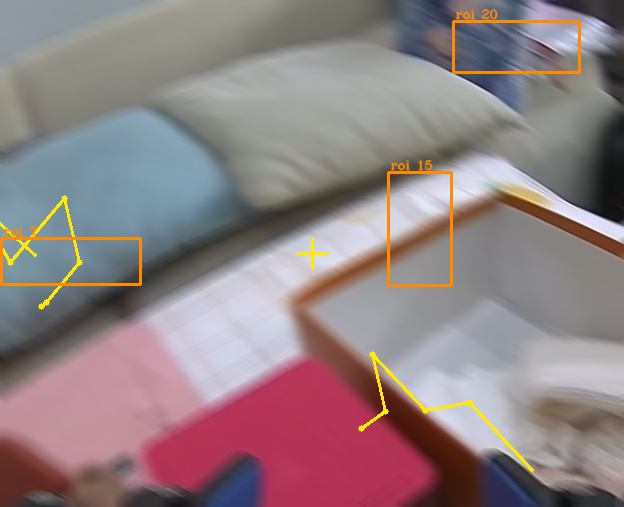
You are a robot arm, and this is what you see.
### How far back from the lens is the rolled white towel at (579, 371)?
~323 mm

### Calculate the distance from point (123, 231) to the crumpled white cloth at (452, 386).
~416 mm

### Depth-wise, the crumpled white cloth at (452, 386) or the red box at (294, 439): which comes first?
the red box

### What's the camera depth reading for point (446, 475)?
~277 mm

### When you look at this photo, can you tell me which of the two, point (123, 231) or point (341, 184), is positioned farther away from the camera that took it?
point (341, 184)

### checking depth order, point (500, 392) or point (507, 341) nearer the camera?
point (500, 392)

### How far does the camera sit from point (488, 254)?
~484 mm

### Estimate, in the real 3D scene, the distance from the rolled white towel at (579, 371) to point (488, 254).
~178 mm

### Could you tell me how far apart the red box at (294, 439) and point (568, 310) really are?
~285 mm

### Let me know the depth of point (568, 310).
~438 mm

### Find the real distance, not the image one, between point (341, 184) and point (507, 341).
~336 mm

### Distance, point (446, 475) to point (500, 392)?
~137 mm

